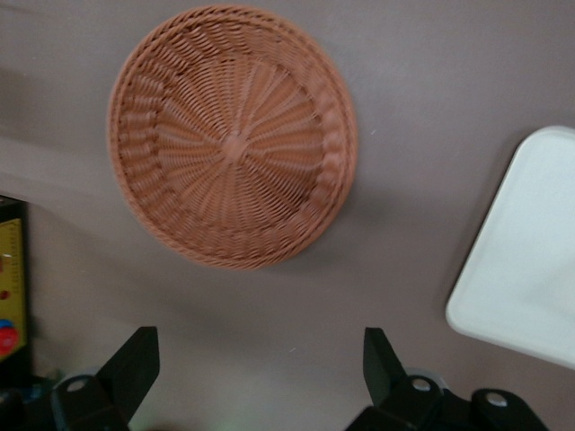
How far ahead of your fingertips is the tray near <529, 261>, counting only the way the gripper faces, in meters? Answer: 0.252 meters
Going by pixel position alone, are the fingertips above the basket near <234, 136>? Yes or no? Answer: No
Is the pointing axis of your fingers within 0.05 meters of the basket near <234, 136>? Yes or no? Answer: No
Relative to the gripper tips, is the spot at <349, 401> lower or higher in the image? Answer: Lower
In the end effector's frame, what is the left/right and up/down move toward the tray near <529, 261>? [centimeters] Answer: 30.5 centimeters to the right, 4.1 centimeters down
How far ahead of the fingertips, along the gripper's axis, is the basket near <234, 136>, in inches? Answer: 11.7 inches
